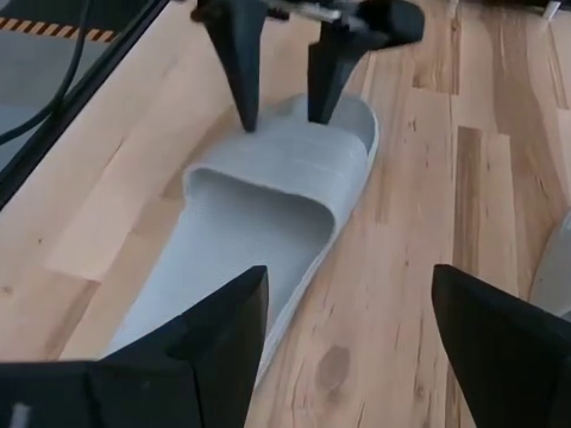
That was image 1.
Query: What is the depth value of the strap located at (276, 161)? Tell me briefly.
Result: Depth: 227 mm.
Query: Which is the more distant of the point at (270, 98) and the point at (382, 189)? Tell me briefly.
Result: the point at (270, 98)
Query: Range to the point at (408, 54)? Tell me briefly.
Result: The point at (408, 54) sits about 376 mm away.
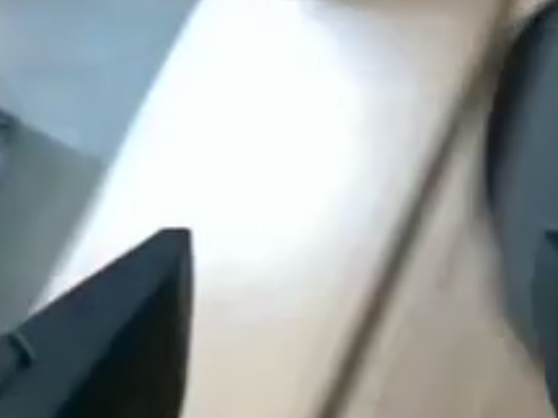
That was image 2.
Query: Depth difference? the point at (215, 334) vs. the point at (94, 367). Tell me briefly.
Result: About 262 mm further away.
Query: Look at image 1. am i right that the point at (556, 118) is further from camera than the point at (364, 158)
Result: Yes.
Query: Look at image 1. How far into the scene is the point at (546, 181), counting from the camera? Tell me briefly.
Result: Roughly 287 mm.
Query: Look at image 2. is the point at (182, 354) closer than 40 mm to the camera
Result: No.
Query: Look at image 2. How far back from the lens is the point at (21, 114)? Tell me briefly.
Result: About 3019 mm.
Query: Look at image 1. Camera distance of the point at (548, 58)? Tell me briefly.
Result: Approximately 368 mm.
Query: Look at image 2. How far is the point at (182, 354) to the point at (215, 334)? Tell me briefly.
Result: Around 236 mm.
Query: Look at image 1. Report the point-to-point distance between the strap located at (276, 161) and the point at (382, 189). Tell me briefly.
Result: It comes to 100 mm.
